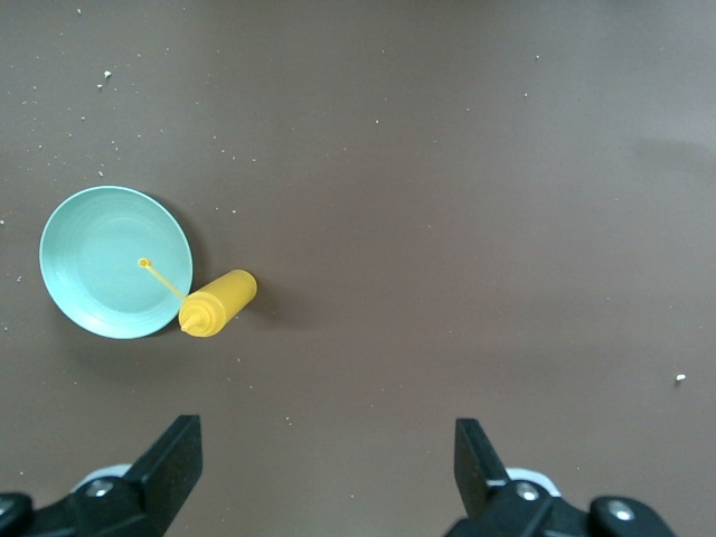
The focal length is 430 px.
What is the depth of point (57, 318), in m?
0.590
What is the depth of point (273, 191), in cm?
55.5
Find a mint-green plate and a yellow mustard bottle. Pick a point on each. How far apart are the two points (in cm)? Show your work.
Mint-green plate: pixel (114, 262), depth ≈ 57.0 cm
Yellow mustard bottle: pixel (216, 302), depth ≈ 43.9 cm
Offset in the image plane ≈ 18.5 cm
Depth offset = 57.0 - 43.9 = 13.1 cm
Total distance = √(offset in the image plane² + depth offset²) = √(18.5² + 13.1²) = 22.7 cm
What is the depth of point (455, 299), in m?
0.574
